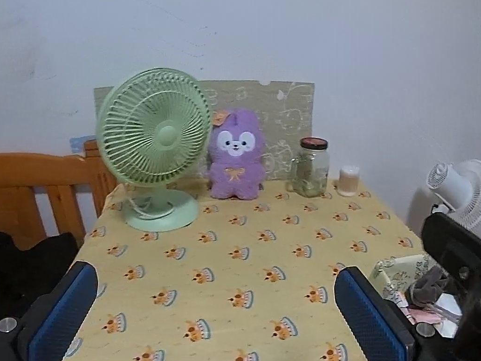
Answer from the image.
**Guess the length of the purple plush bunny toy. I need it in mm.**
Roughly 222 millimeters at its longest.

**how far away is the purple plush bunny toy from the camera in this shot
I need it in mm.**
Approximately 685 millimeters.

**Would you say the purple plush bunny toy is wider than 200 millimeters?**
No

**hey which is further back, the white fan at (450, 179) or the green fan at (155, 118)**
The white fan.

